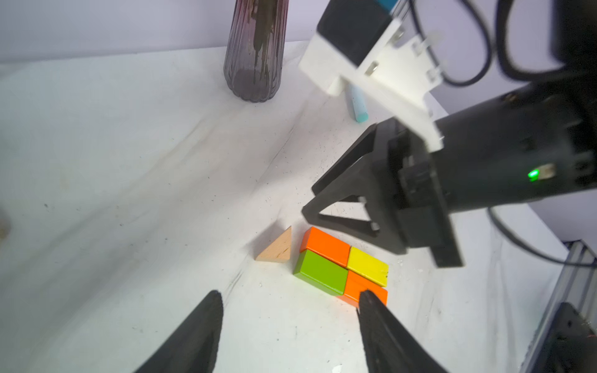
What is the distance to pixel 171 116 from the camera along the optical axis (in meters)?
0.327

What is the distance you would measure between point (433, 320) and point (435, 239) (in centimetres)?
28.3

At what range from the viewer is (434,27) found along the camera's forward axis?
1.967 feet

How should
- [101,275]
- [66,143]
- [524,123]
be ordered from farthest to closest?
1. [66,143]
2. [101,275]
3. [524,123]

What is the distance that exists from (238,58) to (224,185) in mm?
188

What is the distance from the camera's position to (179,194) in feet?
0.920

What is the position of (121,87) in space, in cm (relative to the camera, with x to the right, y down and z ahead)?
(-26.4, -13.9, 32.2)

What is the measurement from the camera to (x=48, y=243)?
0.221 metres

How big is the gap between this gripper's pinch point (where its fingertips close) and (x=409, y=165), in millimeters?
89

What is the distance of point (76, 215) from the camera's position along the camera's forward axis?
238mm

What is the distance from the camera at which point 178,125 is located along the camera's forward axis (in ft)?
1.059

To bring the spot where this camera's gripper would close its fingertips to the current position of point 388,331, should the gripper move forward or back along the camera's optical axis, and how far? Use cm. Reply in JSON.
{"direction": "back", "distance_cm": 2.5}

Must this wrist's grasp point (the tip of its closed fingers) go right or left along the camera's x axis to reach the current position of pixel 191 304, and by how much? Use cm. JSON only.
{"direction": "left", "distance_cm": 11.4}

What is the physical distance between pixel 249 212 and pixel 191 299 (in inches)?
4.60

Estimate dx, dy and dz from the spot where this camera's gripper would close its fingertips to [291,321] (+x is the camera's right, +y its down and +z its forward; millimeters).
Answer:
(-3, 106, 160)

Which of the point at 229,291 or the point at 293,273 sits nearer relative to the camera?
the point at 229,291

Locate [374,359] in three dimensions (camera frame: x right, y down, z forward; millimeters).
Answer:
(32, 64, 82)

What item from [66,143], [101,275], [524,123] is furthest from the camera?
[66,143]

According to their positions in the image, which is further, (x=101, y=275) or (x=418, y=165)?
(x=101, y=275)

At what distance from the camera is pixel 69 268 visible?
21.7cm

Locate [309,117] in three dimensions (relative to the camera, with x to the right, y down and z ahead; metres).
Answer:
(0.031, -0.124, 0.415)

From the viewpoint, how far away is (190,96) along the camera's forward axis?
13.85 inches

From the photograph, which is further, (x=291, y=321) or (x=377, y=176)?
(x=291, y=321)

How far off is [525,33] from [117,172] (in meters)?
0.833

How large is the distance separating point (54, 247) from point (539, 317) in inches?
28.42

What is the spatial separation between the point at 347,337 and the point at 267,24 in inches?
15.92

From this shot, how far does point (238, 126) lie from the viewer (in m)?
0.355
